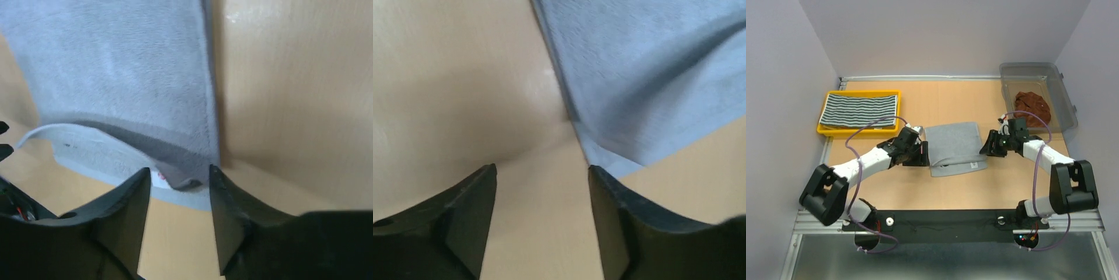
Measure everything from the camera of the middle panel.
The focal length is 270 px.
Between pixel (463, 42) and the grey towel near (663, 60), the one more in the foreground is pixel (463, 42).
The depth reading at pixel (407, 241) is 2.6 inches.
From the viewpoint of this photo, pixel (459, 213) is 4.0 inches away.
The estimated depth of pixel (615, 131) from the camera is 7.5 inches.
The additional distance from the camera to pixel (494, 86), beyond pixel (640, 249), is 2.9 inches.
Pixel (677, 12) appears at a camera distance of 6.7 inches.
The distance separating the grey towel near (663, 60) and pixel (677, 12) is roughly 1.2 inches.
